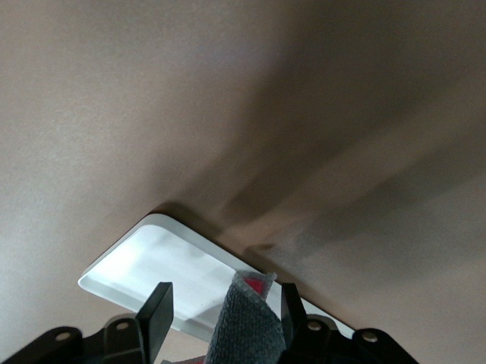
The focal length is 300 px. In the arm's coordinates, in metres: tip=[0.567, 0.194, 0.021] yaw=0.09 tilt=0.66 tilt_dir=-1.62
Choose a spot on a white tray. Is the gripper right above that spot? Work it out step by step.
White tray: at (152, 265)
Where the gripper would land: (227, 296)
Error right in the image ~ -0.052 m
Error up in the image ~ -0.008 m (measured parallel to the ground, though from here the point appears above the landing spot)
Image right, in the arm's axes = (cos(yaw), sin(yaw)) = (cos(0.09), sin(0.09)) = (0.996, 0.090)
Image up, in the arm's axes = (-sin(yaw), cos(yaw)) = (-0.090, 0.996)
Move = error right * image right + error up * image up = -0.052 * (0.996, 0.090) + (-0.008) * (-0.090, 0.996) = (-0.051, -0.013) m
Goal = tip + move = (0.567, 0.194) + (-0.051, -0.013) = (0.516, 0.181) m
Distance to move = sqrt((-0.051)**2 + (-0.013)**2) = 0.053 m
Lined up (within 0.02 m)? 0.053 >= 0.02, so no
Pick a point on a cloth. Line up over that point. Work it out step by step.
Cloth: at (247, 322)
Where the gripper would land: (227, 296)
Error right in the image ~ 0.014 m
Error up in the image ~ 0.017 m (measured parallel to the ground, though from here the point appears below the landing spot)
Image right, in the arm's axes = (cos(yaw), sin(yaw)) = (cos(0.09), sin(0.09)) = (0.996, 0.090)
Image up, in the arm's axes = (-sin(yaw), cos(yaw)) = (-0.090, 0.996)
Move = error right * image right + error up * image up = 0.014 * (0.996, 0.090) + 0.017 * (-0.090, 0.996) = (0.012, 0.018) m
Goal = tip + move = (0.567, 0.194) + (0.012, 0.018) = (0.579, 0.212) m
Distance to move = sqrt(0.012**2 + 0.018**2) = 0.022 m
Already lined up (within 0.02 m)? 0.022 >= 0.02, so no
